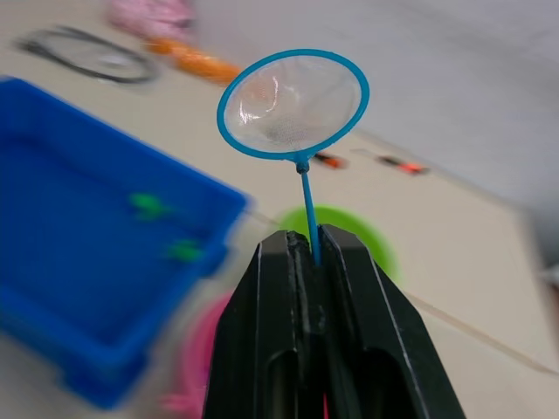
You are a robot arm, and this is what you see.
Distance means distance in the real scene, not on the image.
Operator: Tell me the distance between point (321, 234) and point (264, 292). A rough figure will do. Answer in a sentence.
Robot: The vector from point (321, 234) to point (264, 292) has a length of 1 in.
Operator: I'd like to know how much farther point (92, 72) is than point (268, 291) from where the camera is. A rough figure will do. Answer in a sentence.
Robot: Seen from the camera, point (92, 72) lies further off than point (268, 291) by about 19 in.
Operator: From point (400, 296), how far is point (92, 72)? A rough figure will do. Answer in a sentence.
Robot: The straight-line distance between point (400, 296) and point (92, 72) is 25 in.
Operator: What's the camera's distance to point (258, 148)? A rough figure will do. Answer in a sentence.
Robot: The picture puts point (258, 148) at a depth of 6 in.
Operator: Estimate how far from the lens point (266, 147) is. A rough figure will do. Answer in a sentence.
Robot: In this image, the depth of point (266, 147) is roughly 6 in.
Operator: Point (268, 291) is how far from point (266, 147)? A rough figure will do. Answer in a sentence.
Robot: The distance separating point (266, 147) and point (268, 291) is roughly 4 in.
Operator: Looking at this photo, what's the depth of point (321, 234)? A rough figure will do. Answer in a sentence.
Robot: In this image, the depth of point (321, 234) is roughly 3 in.
